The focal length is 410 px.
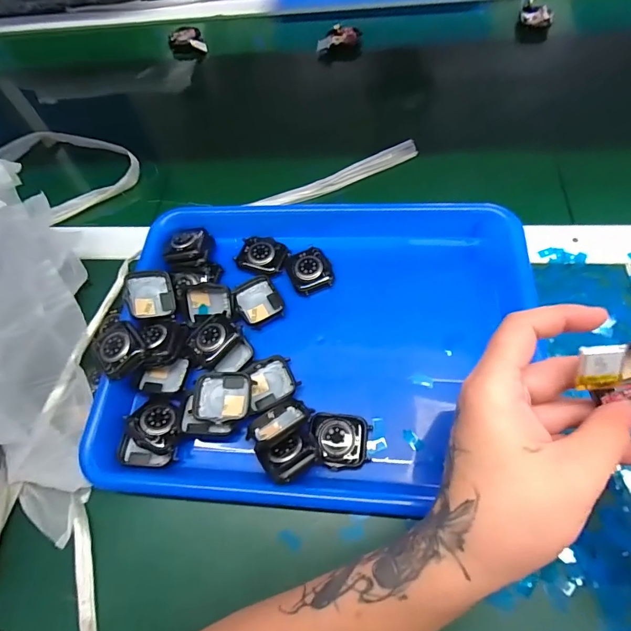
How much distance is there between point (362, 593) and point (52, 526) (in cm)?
23.5

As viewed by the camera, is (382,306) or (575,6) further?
(575,6)

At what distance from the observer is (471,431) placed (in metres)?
0.193

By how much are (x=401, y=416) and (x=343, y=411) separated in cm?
4.4

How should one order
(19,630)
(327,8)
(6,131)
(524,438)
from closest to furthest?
(524,438) → (19,630) → (327,8) → (6,131)

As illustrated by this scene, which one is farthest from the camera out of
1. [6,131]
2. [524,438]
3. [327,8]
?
[6,131]

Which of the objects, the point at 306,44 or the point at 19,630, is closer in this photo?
the point at 19,630

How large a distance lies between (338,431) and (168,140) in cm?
206.3

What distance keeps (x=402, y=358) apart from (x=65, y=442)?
0.272 m

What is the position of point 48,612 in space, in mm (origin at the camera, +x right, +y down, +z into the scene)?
(-198, 220, 303)

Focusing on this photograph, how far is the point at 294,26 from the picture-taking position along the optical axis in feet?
1.964

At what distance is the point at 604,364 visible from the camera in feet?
0.632

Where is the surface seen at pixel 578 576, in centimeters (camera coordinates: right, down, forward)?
(16.4, 16.3, 25.6)

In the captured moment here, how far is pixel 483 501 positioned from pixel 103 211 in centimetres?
44.0

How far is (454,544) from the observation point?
0.184m

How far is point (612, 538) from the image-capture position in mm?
263

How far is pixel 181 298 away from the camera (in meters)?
0.347

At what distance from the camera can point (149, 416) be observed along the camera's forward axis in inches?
12.04

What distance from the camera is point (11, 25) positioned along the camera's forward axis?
0.631 metres

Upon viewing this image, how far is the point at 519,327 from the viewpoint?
206 millimetres

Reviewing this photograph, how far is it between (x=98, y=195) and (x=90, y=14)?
39.5 cm

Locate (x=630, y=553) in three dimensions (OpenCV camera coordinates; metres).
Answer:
(0.199, 0.150, 0.259)

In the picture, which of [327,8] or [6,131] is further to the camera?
[6,131]
